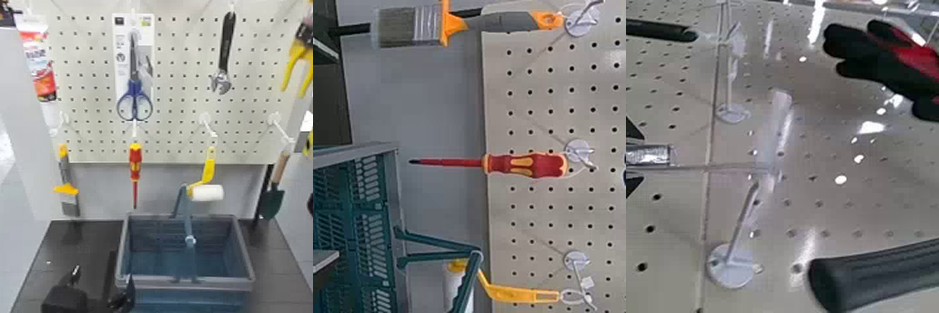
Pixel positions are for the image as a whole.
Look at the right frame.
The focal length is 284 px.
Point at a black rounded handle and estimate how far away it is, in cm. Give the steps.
Position in the image: (925, 268)
Edges: (919, 243), (927, 287)
Size in the image = sqrt((927 - 919)**2 + (287 - 243)**2) = 45 px
True size ~ 2.1 cm
Depth = focal length * true size / size in the image = 284 * 2.1 / 45 = 13.3 cm
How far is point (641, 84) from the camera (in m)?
0.331
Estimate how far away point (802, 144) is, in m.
0.304
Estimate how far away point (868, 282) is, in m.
0.115
